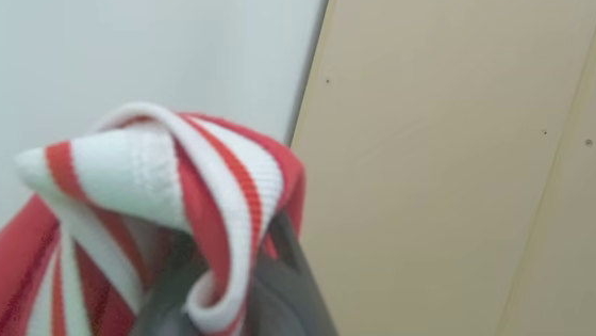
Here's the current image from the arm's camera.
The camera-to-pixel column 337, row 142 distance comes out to 38.8in.
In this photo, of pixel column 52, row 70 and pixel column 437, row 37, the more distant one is pixel column 437, row 37.
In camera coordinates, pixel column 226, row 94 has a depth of 39.9in.
